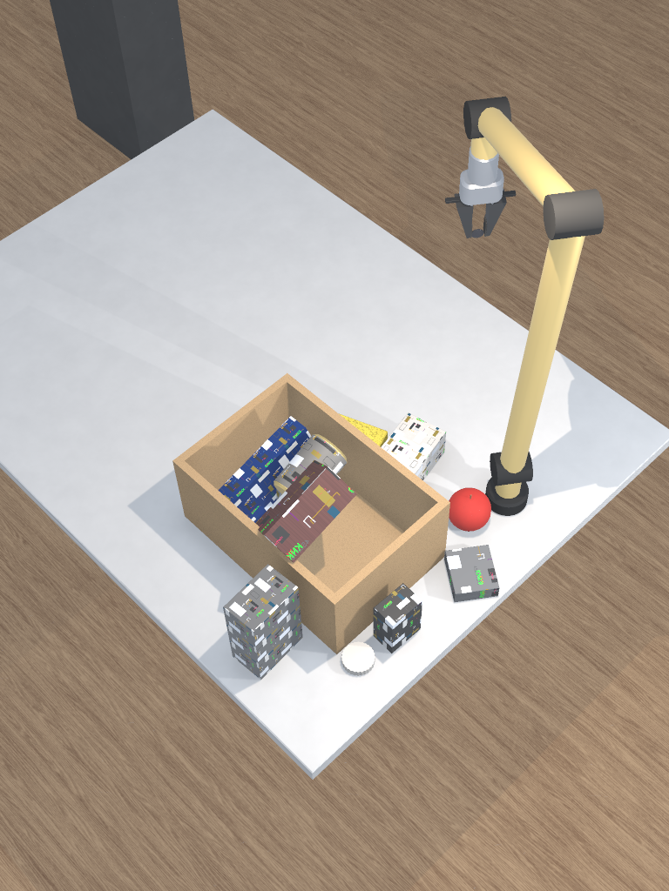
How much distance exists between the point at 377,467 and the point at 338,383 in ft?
1.056

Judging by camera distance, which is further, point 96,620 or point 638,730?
point 96,620

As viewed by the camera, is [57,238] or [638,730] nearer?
[57,238]

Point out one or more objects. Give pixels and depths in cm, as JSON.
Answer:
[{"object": "cap", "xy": [358, 659], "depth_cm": 202.7}]

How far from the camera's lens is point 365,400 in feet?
7.710

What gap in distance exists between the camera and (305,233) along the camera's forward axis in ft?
8.558

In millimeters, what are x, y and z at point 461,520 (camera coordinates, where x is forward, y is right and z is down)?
(2134, 215, 128)

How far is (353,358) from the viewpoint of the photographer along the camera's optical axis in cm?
241.0

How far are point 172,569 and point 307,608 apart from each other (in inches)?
10.79

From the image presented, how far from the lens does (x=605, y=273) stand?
12.167 feet

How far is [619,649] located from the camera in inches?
118.05

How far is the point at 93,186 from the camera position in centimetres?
270.4

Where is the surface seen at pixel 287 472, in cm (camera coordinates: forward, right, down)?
(205.9, -7.6, 4.3)

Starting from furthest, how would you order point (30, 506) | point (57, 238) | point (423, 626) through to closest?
point (30, 506) → point (57, 238) → point (423, 626)

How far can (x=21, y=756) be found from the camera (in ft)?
9.427

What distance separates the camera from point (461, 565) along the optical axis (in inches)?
82.90

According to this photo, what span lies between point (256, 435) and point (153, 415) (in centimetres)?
25.0

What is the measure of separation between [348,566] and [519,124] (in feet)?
7.866
